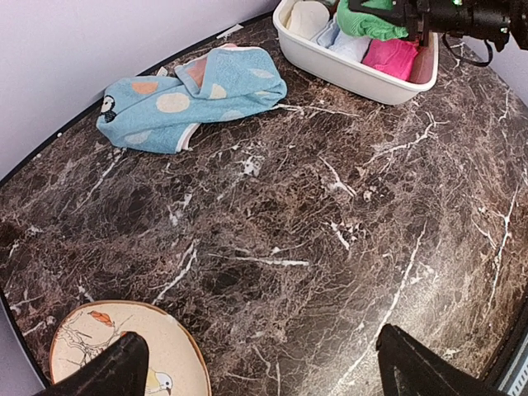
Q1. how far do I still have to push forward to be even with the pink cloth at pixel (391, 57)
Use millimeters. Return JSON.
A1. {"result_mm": 366}

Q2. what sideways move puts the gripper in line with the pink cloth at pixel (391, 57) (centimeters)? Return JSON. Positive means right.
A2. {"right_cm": 20.5}

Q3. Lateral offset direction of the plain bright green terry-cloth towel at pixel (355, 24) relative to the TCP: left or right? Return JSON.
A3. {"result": "right"}

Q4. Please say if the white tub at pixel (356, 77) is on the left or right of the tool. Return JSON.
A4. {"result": "right"}

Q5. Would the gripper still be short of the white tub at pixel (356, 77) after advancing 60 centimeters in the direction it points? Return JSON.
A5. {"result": false}

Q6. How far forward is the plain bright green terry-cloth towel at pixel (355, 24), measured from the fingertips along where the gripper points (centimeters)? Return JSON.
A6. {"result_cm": 29.6}

